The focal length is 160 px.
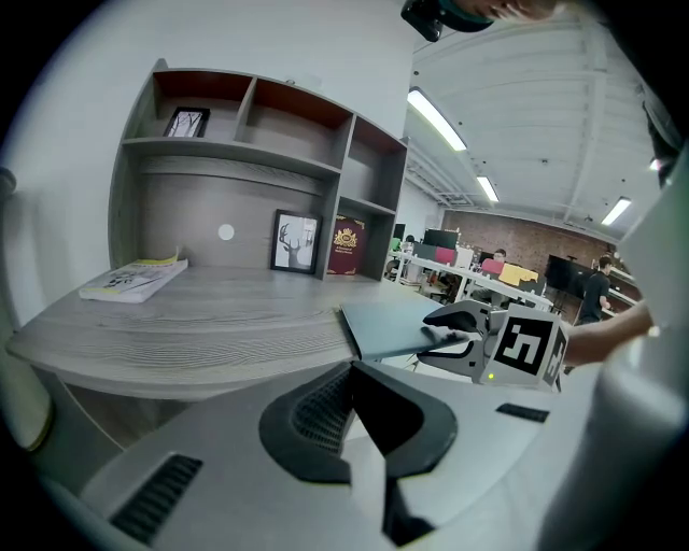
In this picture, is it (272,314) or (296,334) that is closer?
(296,334)

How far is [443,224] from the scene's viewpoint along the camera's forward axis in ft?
15.82

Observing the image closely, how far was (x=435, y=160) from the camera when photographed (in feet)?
8.75

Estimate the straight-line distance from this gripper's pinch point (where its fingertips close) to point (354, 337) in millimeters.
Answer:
129

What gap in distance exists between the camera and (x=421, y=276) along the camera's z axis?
10.106 feet

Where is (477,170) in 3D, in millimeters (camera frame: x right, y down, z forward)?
(2673, -2265, 2436)

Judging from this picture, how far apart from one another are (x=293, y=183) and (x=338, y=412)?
579mm

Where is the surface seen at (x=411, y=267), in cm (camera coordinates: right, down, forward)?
(125.3, -25.5, 303.6)

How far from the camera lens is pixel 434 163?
2709 mm

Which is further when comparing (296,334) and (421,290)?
(421,290)

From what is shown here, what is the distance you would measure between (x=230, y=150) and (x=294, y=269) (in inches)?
15.70

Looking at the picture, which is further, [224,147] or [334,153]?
[334,153]

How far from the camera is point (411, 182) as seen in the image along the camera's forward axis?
3833 millimetres

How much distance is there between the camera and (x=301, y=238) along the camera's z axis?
0.52m

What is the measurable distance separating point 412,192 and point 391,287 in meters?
4.56

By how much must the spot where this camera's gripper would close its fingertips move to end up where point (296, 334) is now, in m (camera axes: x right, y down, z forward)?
(-0.083, 0.026, 0.119)

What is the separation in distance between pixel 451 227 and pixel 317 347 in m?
5.85

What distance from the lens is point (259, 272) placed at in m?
0.47

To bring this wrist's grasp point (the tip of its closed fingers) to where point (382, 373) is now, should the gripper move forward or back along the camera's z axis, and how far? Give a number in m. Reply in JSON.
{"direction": "back", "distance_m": 0.021}

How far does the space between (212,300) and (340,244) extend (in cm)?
44.5

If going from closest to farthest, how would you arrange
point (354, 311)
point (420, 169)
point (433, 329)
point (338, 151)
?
1. point (433, 329)
2. point (354, 311)
3. point (338, 151)
4. point (420, 169)

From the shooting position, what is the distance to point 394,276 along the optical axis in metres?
3.76

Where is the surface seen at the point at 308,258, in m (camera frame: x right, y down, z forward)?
(-0.132, -0.074, 0.544)

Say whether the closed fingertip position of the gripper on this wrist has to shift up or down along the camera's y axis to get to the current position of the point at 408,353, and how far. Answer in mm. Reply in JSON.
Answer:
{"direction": "down", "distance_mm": 49}

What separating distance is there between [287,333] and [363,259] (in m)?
0.55

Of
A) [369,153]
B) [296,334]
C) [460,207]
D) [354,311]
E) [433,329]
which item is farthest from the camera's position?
[460,207]

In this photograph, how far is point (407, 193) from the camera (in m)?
3.96
